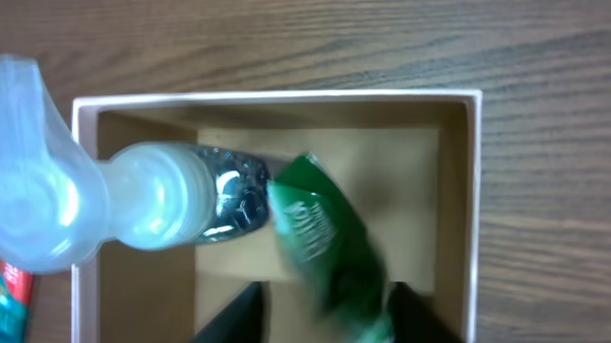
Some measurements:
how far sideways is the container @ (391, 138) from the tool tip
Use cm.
4.7 centimetres to the right
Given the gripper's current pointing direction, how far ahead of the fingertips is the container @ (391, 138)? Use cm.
About 15.0 centimetres
